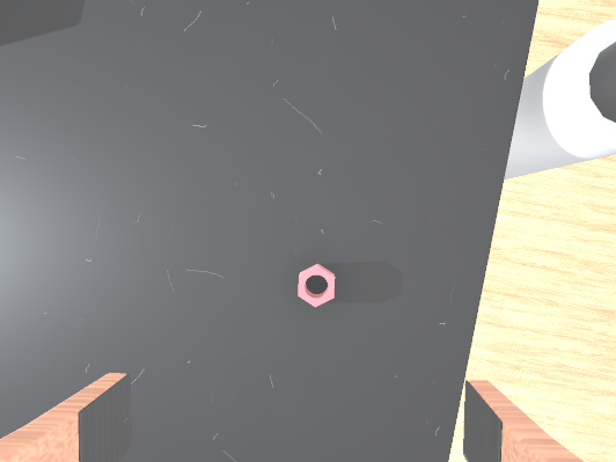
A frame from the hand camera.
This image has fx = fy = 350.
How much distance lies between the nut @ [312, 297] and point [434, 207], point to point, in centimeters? 11.2
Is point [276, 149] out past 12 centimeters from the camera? Yes
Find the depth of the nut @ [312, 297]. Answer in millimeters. 249
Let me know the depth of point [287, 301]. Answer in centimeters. 26.3
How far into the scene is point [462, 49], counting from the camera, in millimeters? 249
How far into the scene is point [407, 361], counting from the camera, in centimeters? 25.9
